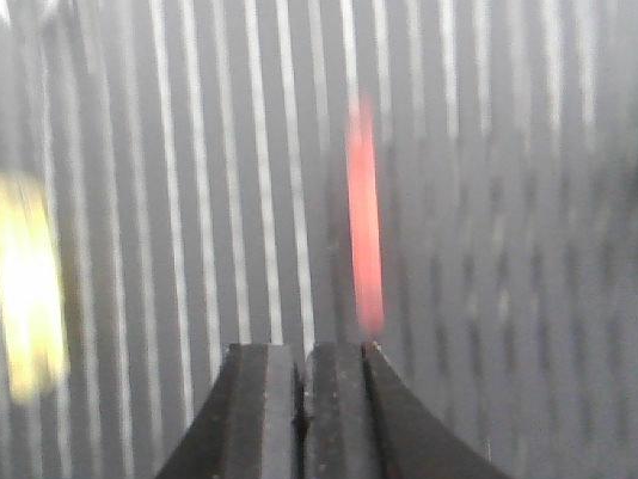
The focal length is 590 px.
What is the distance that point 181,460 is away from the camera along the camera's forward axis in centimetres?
8.0

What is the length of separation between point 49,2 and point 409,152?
0.205 m

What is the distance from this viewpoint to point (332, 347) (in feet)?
0.365

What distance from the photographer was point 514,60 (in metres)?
0.297

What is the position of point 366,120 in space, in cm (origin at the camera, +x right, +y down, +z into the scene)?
(2.4, -6.1, 30.1)

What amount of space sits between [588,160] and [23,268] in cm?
29.2

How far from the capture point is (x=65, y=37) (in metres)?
0.310

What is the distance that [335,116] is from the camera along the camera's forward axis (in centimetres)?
30.2

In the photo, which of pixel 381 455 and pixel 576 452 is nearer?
pixel 381 455

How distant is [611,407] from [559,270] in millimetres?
70

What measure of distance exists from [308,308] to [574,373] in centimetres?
13.2

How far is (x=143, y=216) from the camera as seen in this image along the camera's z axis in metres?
0.307

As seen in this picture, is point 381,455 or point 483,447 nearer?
point 381,455

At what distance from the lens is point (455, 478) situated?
7.0 centimetres

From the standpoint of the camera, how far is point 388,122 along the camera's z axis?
30.0cm

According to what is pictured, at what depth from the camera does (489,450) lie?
0.296m

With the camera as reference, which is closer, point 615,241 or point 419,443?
point 419,443

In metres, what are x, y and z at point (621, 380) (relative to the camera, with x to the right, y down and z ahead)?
(0.145, 0.068, 0.293)

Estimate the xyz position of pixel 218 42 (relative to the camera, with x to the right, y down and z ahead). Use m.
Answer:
(-0.053, -0.103, 0.306)

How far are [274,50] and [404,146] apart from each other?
83 mm

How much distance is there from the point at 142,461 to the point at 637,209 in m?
0.276
